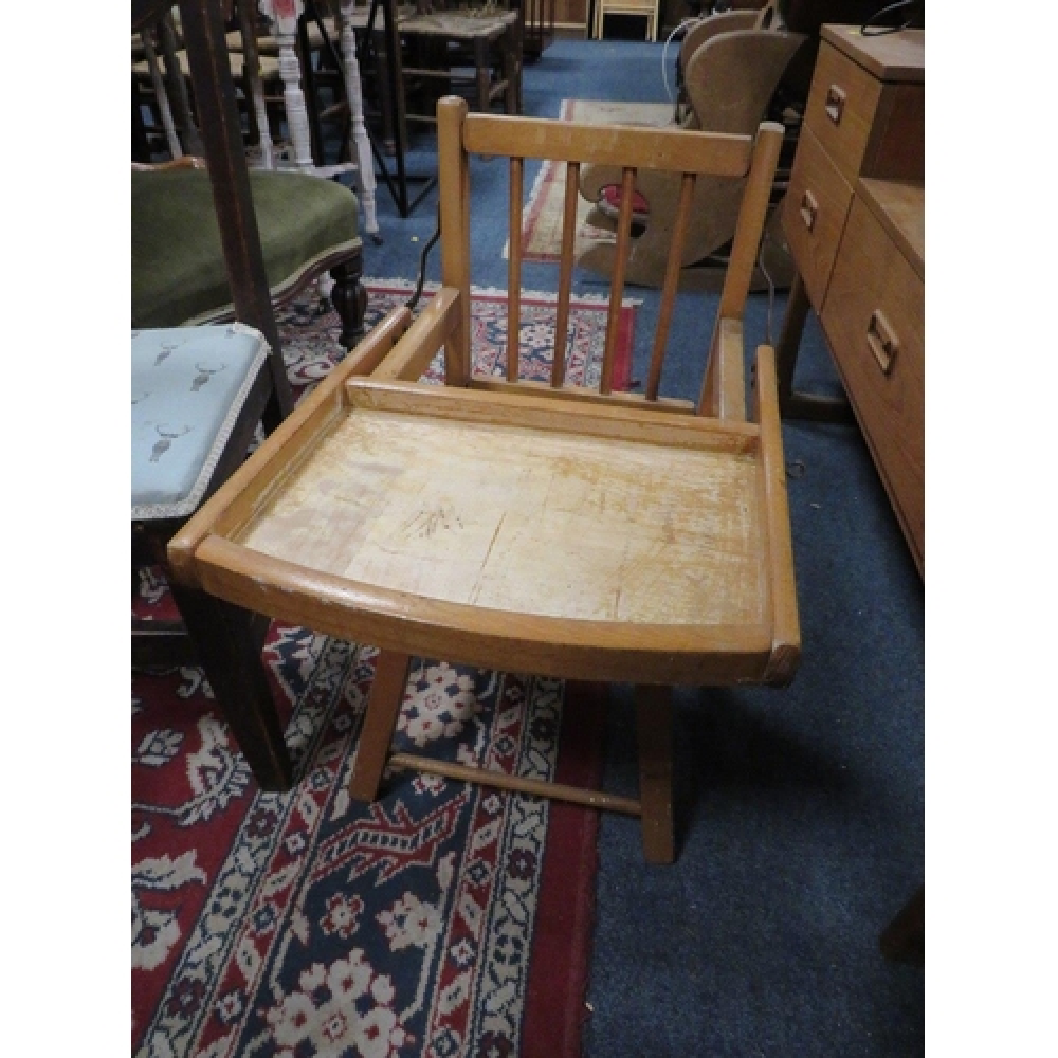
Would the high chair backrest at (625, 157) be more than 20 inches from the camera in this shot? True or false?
True.

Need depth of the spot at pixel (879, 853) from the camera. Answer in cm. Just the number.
96.8

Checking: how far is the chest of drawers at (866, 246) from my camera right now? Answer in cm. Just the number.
106.8

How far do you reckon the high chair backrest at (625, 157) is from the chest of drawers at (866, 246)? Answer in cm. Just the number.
32.1

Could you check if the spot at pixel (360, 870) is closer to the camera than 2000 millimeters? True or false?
True.

